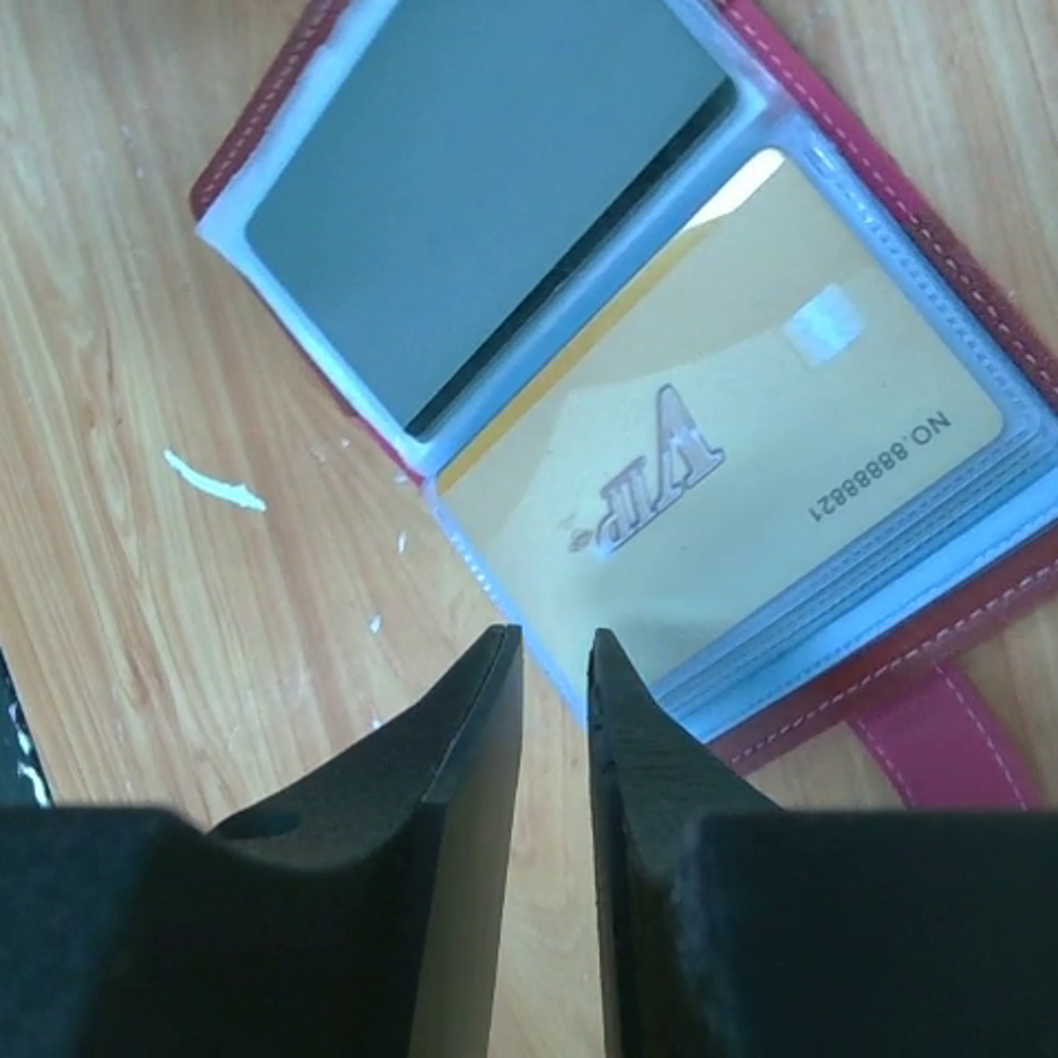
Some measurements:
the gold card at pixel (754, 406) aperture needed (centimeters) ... 5
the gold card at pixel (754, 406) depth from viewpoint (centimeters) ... 15
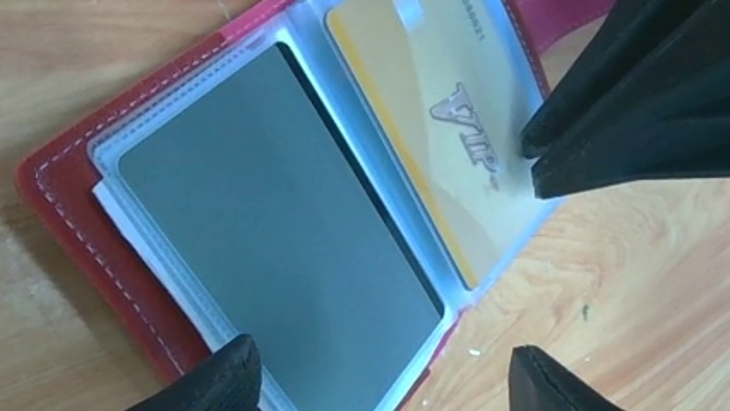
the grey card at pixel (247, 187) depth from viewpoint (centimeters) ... 17
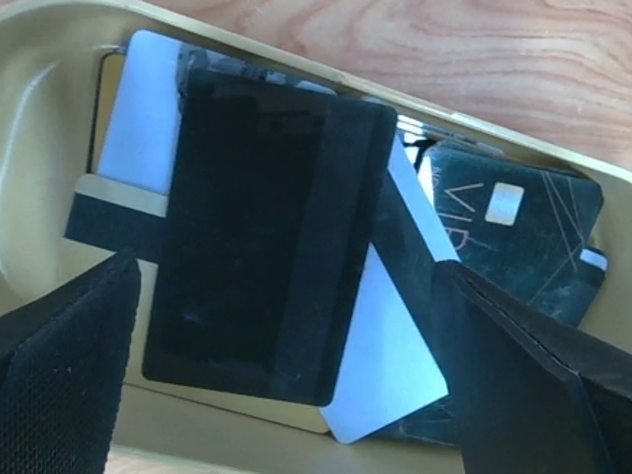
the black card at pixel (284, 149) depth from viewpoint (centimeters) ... 15
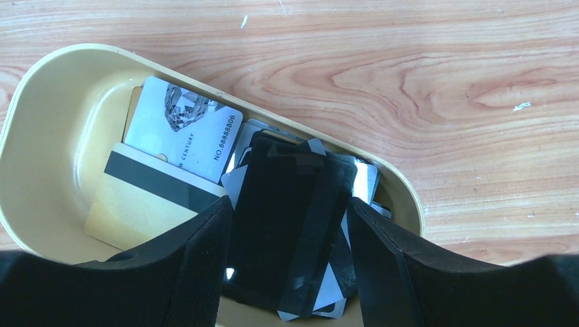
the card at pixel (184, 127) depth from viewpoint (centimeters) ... 15
